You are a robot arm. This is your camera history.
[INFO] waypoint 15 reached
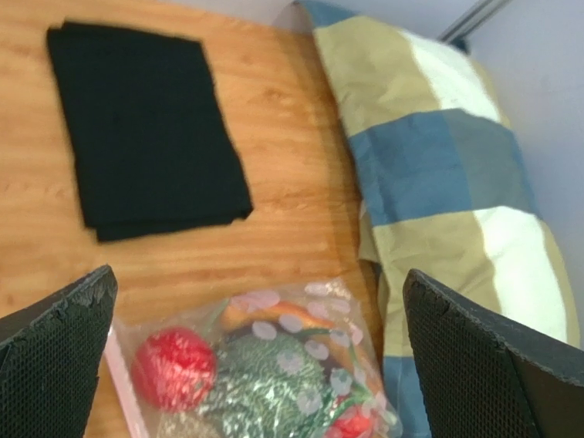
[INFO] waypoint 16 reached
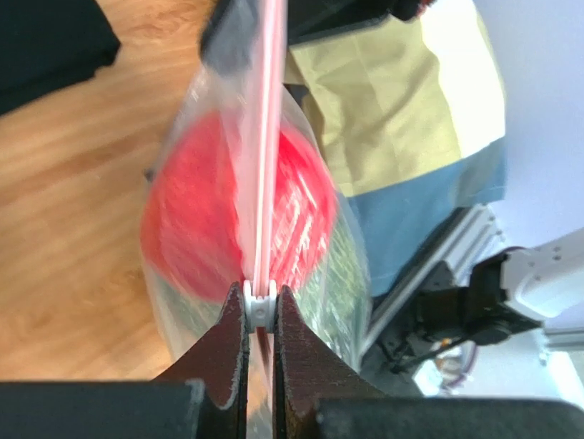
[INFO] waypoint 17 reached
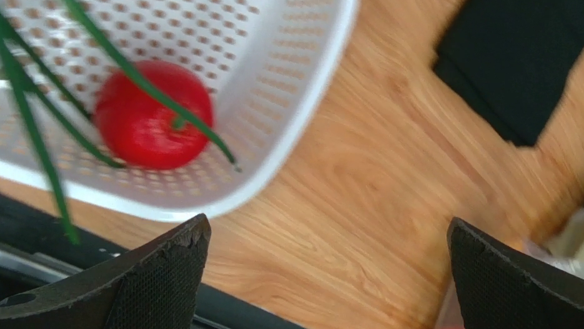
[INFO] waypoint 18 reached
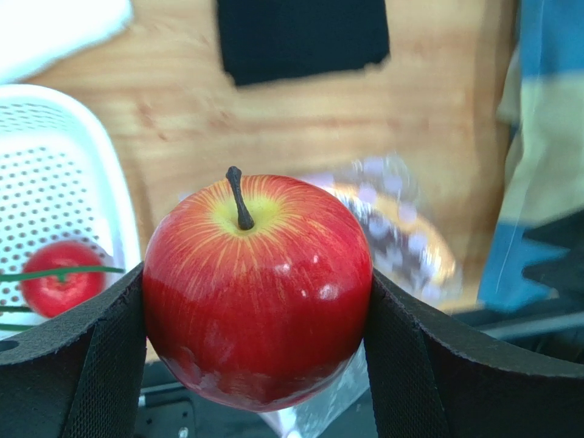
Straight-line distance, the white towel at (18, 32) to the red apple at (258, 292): 410 mm.
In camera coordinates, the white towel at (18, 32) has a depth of 357 mm.
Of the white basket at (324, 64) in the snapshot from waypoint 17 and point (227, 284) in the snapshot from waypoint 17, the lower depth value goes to the white basket at (324, 64) in the snapshot from waypoint 17.
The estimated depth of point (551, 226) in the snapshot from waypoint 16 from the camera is 788 mm.
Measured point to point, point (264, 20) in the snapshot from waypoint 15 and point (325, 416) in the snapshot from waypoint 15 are 641 mm apart.
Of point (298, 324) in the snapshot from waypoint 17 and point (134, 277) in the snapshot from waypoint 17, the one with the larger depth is point (298, 324) in the snapshot from waypoint 17.
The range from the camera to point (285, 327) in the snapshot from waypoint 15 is 538 mm.
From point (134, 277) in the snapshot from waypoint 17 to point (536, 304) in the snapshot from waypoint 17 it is 87 mm.
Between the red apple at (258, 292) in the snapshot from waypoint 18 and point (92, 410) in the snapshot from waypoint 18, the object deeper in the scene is the red apple at (258, 292) in the snapshot from waypoint 18.
